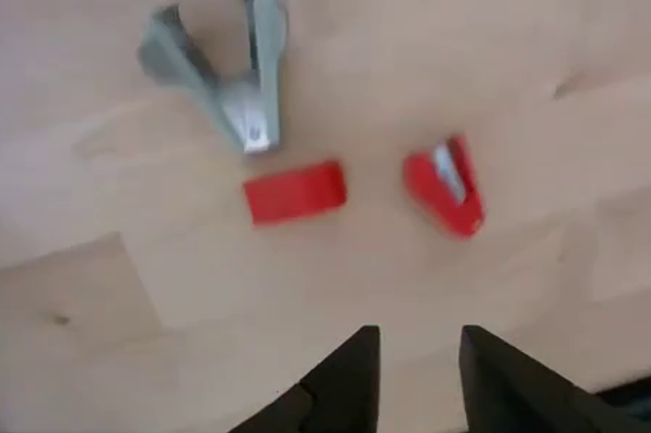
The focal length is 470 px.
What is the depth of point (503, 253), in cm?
21.3
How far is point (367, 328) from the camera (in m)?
0.105
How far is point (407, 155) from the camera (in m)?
0.195
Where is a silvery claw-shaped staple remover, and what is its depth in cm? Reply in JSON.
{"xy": [230, 85], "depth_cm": 17.7}
